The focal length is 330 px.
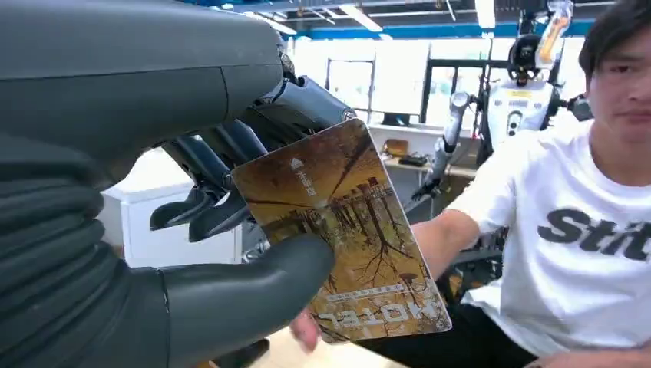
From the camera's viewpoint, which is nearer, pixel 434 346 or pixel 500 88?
pixel 434 346

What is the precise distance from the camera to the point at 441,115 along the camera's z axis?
4.893 meters

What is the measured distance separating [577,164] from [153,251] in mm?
721

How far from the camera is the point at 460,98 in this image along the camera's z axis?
168.5 centimetres

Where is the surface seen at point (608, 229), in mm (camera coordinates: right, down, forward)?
(499, 76, 580)

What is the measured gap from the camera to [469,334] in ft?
2.693

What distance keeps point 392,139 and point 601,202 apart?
2.229 metres

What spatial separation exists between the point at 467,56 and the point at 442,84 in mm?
504

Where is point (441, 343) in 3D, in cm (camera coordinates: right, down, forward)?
(28.0, 37.8, 79.8)

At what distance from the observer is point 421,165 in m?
2.345

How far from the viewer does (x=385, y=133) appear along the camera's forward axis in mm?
2798

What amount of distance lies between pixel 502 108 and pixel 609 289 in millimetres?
1151

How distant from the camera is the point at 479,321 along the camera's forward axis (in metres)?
0.839

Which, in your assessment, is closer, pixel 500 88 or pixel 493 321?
pixel 493 321

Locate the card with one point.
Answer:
(345,238)

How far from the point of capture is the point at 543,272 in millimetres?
657

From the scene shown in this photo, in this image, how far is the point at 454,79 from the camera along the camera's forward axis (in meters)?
4.796

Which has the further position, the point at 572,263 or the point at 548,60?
the point at 548,60
